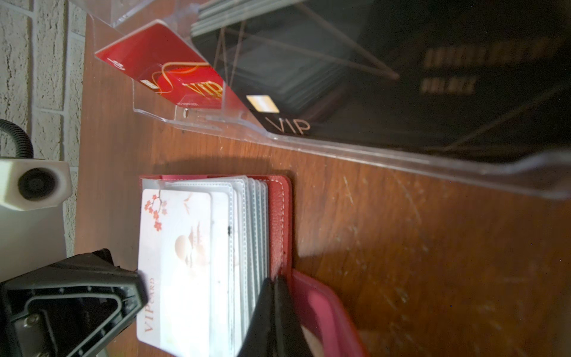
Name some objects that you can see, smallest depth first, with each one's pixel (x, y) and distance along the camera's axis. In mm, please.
- black VIP card: [490, 81], 34 mm
- red VIP card: [153, 55], 88 mm
- red card holder: [279, 191], 95 mm
- white VIP card: [174, 266], 108 mm

